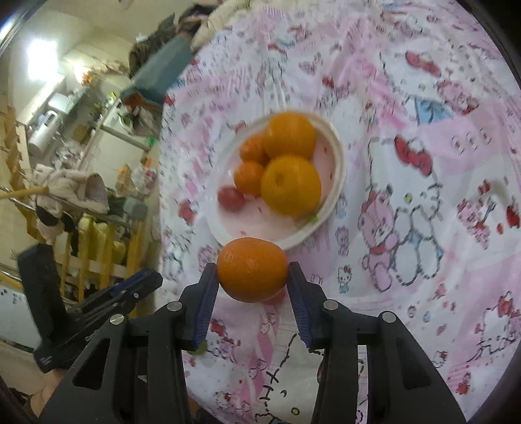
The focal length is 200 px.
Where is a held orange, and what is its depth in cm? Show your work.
Position in the image: (252, 268)
Endpoints: (217, 270), (288, 270)
Size in the image = 288 - 217 = 71 px
Physical size ≈ 4.0 cm
Depth = focal length * physical size / size in the image = 200 * 4.0 / 71 = 11.3 cm
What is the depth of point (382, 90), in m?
0.16
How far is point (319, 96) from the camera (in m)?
0.23
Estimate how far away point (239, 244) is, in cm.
11.2
